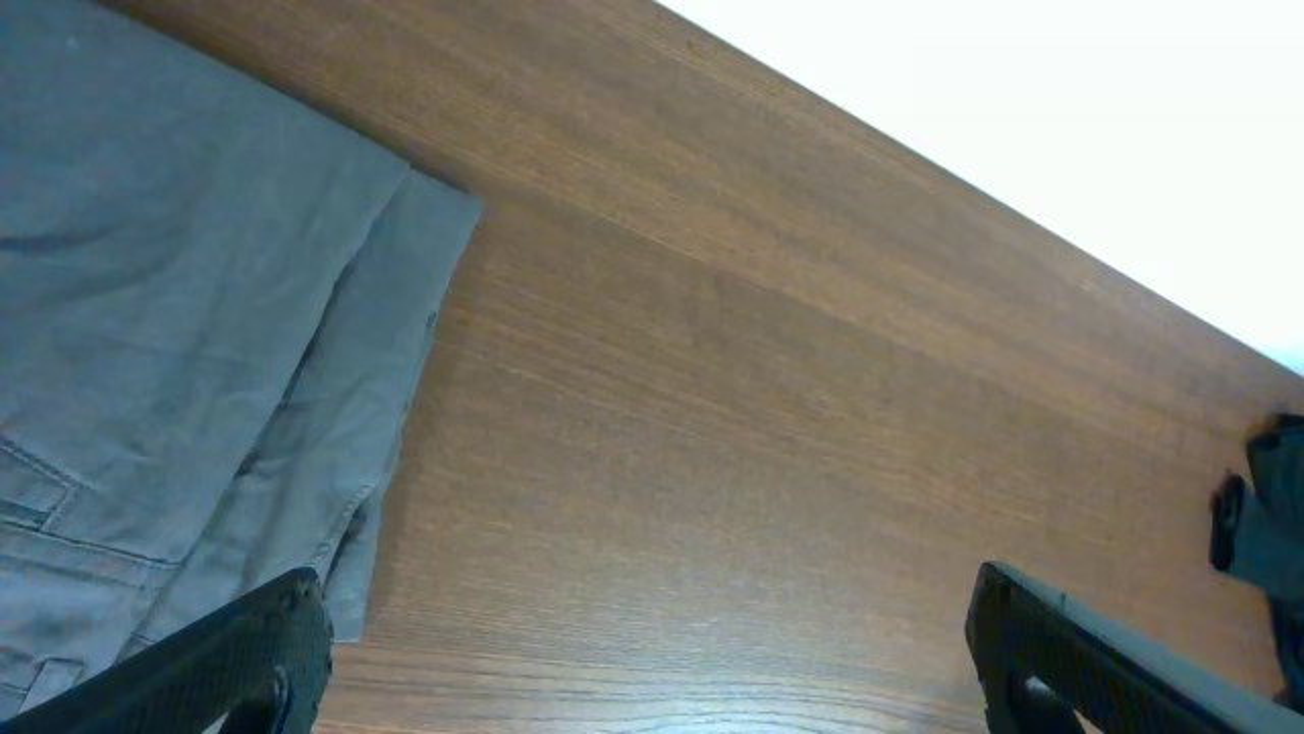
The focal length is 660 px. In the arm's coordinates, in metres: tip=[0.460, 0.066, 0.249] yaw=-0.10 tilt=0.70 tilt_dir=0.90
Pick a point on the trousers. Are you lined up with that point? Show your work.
Trousers: pixel (184, 349)
Going straight down, the gripper lands at: (435, 491)
Offset right in the picture: about -0.100 m
Offset up in the picture: about 0.058 m
Picture right, in the arm's axes = (cos(yaw), sin(yaw)) = (cos(-0.10), sin(-0.10)) = (0.995, -0.100)
Picture up, in the arm's axes = (-sin(yaw), cos(yaw)) = (0.100, 0.995)
Move = offset right * picture right + offset up * picture up = -0.100 * (0.995, -0.100) + 0.058 * (0.100, 0.995) = (-0.094, 0.068) m
Target = tip + move = (0.460, 0.066) + (-0.094, 0.068) = (0.366, 0.134) m
Length of the move = sqrt((-0.094)^2 + 0.068^2) = 0.116 m
Lined up (within 0.02 m)? 0.116 >= 0.02, so no
